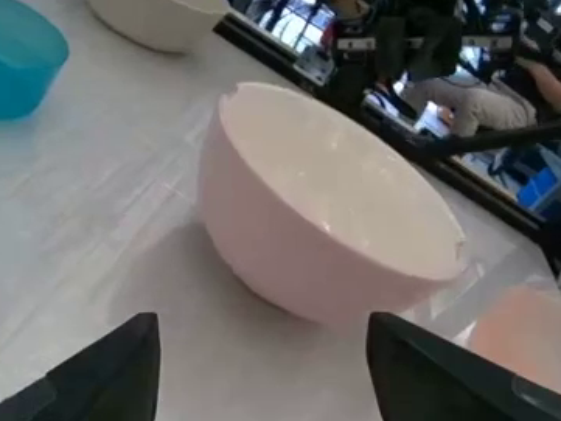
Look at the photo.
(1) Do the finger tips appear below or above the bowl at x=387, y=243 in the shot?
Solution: below
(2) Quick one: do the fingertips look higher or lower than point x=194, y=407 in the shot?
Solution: higher
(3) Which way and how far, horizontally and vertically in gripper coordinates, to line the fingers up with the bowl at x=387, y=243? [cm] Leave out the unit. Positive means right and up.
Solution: (11.1, -6.2)
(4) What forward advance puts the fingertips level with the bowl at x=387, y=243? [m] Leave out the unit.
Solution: 0.244
